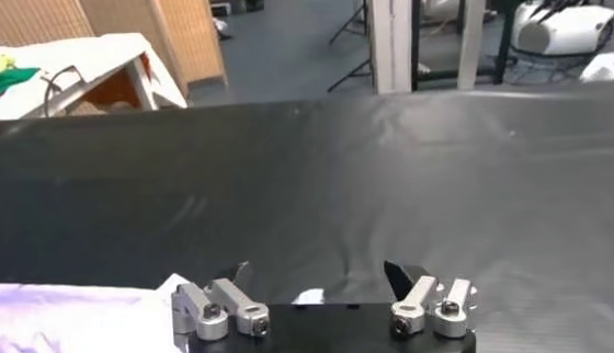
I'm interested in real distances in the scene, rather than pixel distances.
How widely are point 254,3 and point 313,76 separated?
2627mm

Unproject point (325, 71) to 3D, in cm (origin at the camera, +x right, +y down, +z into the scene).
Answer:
(13.4, -78.8, 273.8)

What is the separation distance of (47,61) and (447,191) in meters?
1.140

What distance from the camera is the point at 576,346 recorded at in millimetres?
235

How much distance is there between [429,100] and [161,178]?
1.256ft

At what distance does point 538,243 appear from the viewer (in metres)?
0.303

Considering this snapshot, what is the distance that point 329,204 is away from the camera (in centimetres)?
37.9

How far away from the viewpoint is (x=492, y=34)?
2.855 metres

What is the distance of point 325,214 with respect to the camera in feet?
1.207

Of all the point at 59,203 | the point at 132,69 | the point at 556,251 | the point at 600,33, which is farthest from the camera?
the point at 600,33

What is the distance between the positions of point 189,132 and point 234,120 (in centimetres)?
7.1

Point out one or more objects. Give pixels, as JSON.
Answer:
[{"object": "shirt", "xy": [48, 329]}]

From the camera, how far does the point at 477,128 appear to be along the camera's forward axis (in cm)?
44.5

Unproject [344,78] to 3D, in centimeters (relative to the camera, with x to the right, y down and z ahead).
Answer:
(24.7, -64.3, 238.7)

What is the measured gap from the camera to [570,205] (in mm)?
331

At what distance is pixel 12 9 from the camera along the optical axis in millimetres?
1959

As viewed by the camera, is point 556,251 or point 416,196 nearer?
point 556,251

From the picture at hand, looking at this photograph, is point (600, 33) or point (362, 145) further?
point (600, 33)
